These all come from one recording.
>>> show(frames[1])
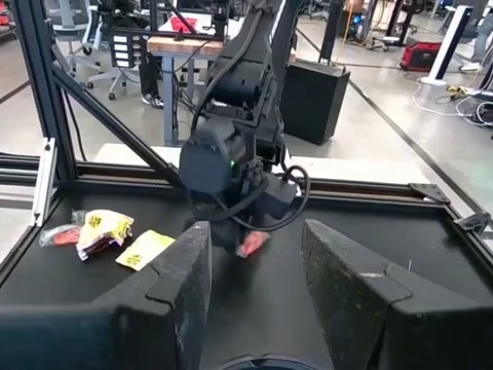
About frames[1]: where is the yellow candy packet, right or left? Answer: Left.
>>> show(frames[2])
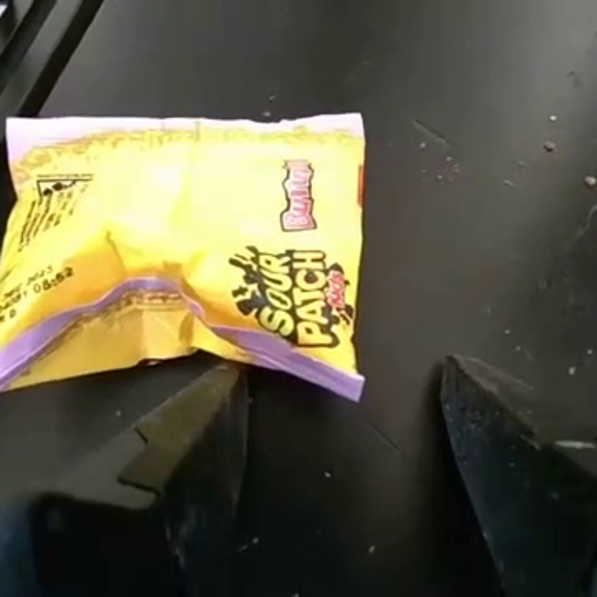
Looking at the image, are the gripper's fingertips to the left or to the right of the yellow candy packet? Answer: Right.
